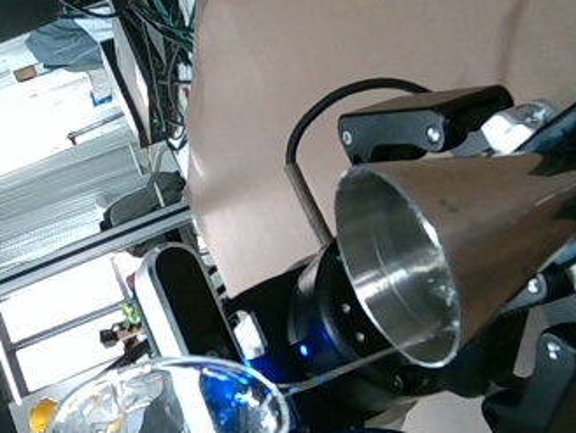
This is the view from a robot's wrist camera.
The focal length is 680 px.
Question: From where this photo was taken, how far away is point (478,63)? No need to be exact. Don't use digits.
Answer: thirty-six centimetres

Question: Between point (433,14) and point (470,184), what's closest to the camera?
Answer: point (470,184)

Question: I'd like the distance from the camera to point (168,83). No need to be exact. Don't use digits.
Answer: one hundred five centimetres

Question: I'd like the distance from the camera to point (212,139). No need to be exact. Don't use digits.
Answer: ninety-nine centimetres

Question: How far is point (168,83) located from point (412,281)? No need to be exact. Don't use digits.
Answer: ninety-two centimetres

Question: Depth reading at point (412,281)? No need to be exact. Don't use digits.
Answer: eighteen centimetres

Question: How far away does point (452,130) sit from the point where this was shot? No need to be exact. Don't use digits.
Answer: twenty-two centimetres

